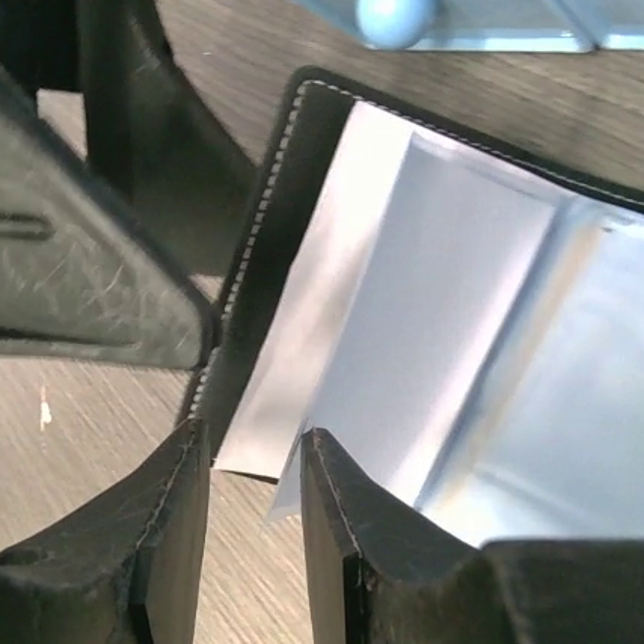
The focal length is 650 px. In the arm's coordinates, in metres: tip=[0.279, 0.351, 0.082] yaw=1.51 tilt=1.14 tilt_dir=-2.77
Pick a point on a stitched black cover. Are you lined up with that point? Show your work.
Stitched black cover: at (322, 94)
Spot straight below the gripper: (281, 437)
Gap right in the image ≈ 0.022 m
Gap up in the image ≈ 0.073 m
Image right, in the arm's axes = (cos(yaw), sin(yaw)) = (cos(1.51), sin(1.51)) = (0.061, 0.998)
Image up, in the arm's axes = (-sin(yaw), cos(yaw)) = (-0.998, 0.061)
Move = gap right * image right + gap up * image up = 0.022 * (0.061, 0.998) + 0.073 * (-0.998, 0.061) = (-0.072, 0.026) m
New position = tip + move = (0.279, 0.351) + (-0.072, 0.026) = (0.207, 0.377) m
Distance to move = sqrt((-0.072)^2 + 0.026^2) = 0.077 m
Lined up (within 0.02 m)? 0.077 >= 0.02, so no
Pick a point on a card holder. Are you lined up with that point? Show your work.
Card holder: at (598, 312)
Spot straight below the gripper: (281, 437)
Gap right in the image ≈ 0.057 m
Gap up in the image ≈ 0.032 m
Image right, in the arm's axes = (cos(yaw), sin(yaw)) = (cos(1.51), sin(1.51)) = (0.061, 0.998)
Image up, in the arm's axes = (-sin(yaw), cos(yaw)) = (-0.998, 0.061)
Move = gap right * image right + gap up * image up = 0.057 * (0.061, 0.998) + 0.032 * (-0.998, 0.061) = (-0.028, 0.059) m
New position = tip + move = (0.279, 0.351) + (-0.028, 0.059) = (0.251, 0.410) m
Distance to move = sqrt((-0.028)^2 + 0.059^2) = 0.065 m
Lined up (within 0.02 m)? 0.065 >= 0.02, so no
